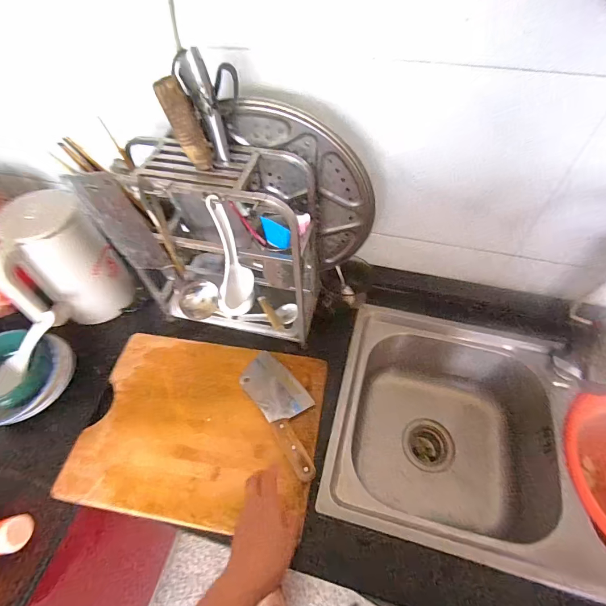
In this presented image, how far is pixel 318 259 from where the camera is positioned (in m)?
0.647

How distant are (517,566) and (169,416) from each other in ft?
1.912

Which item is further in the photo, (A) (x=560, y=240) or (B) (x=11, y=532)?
(A) (x=560, y=240)

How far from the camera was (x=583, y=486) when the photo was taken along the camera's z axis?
567 millimetres

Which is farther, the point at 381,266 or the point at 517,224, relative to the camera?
the point at 381,266

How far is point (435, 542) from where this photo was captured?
20.62 inches

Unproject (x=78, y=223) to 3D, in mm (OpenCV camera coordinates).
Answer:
(-400, -142, 629)

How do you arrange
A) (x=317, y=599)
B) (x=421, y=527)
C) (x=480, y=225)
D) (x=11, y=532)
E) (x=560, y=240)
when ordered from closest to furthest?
1. (x=11, y=532)
2. (x=421, y=527)
3. (x=560, y=240)
4. (x=480, y=225)
5. (x=317, y=599)

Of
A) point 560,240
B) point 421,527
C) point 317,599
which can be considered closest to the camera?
point 421,527

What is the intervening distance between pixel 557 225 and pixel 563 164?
0.345 feet

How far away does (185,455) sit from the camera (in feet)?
1.893

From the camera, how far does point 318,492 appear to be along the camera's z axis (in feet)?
1.816

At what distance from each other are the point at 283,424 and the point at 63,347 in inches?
17.33

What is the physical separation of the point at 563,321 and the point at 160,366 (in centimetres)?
76.1

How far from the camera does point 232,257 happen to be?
50.7 centimetres

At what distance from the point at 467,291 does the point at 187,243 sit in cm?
56.3

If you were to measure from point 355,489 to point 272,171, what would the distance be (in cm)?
51.1

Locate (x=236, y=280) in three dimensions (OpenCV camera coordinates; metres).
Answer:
(-0.102, -0.035, 0.547)

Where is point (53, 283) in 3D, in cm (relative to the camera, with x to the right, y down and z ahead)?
(-45.9, -3.5, 65.1)

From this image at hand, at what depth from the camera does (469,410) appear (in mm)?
773

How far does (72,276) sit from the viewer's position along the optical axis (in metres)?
0.653

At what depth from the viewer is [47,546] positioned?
0.557 meters
